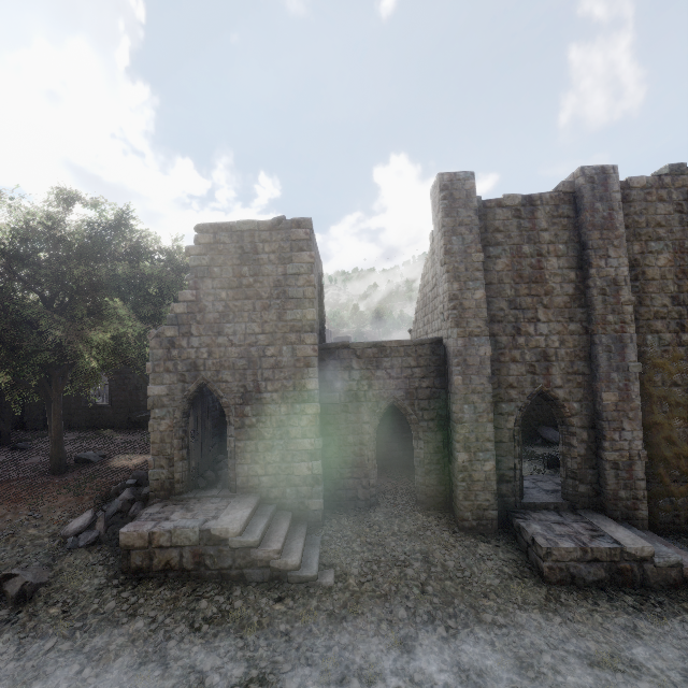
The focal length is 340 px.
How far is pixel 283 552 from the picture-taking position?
32.9 ft

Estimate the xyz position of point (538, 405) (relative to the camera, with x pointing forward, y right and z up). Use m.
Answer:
(21.41, 12.07, -3.85)

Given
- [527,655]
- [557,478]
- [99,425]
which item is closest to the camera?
[527,655]

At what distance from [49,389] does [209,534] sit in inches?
421

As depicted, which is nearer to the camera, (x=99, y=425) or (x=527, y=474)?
(x=527, y=474)

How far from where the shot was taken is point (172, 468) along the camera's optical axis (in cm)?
1210

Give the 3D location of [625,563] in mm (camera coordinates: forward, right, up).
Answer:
(9703, 7929, -6201)

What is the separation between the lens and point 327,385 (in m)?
13.3

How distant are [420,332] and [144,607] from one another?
15.7 metres

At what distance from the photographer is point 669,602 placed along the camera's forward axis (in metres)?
9.23

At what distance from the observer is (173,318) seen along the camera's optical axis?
40.2 feet

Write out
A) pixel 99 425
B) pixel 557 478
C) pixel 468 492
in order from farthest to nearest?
1. pixel 99 425
2. pixel 557 478
3. pixel 468 492

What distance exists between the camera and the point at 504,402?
40.5ft

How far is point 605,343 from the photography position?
1191 centimetres

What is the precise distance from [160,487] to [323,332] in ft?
28.9

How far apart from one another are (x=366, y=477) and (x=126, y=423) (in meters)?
21.2

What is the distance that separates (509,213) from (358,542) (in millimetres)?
12675

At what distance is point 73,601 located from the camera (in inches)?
348

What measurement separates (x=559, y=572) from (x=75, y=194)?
2156 cm

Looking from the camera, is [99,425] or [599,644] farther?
[99,425]

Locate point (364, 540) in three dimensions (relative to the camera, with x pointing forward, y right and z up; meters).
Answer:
(11.38, 0.69, -6.49)

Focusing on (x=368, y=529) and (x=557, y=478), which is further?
(x=557, y=478)

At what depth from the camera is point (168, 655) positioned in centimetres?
763
